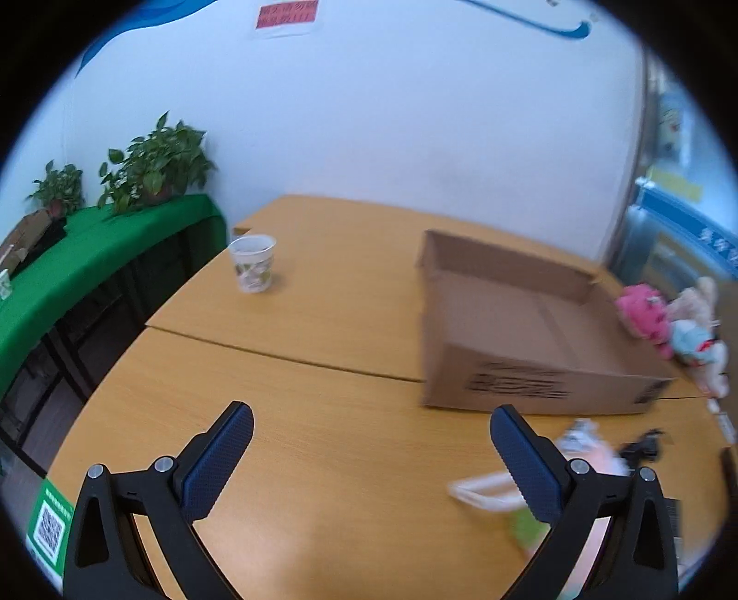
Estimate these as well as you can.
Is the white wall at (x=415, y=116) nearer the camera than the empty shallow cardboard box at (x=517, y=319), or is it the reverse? The empty shallow cardboard box
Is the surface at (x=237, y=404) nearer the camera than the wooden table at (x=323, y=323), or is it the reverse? The surface at (x=237, y=404)
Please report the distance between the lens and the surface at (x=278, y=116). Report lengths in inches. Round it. Roughly 29 inches
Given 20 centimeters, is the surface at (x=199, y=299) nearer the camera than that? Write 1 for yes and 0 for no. 0
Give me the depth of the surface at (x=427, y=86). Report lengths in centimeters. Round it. Roughly 67 centimeters
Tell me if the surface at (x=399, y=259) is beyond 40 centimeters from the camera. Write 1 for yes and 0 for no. 1
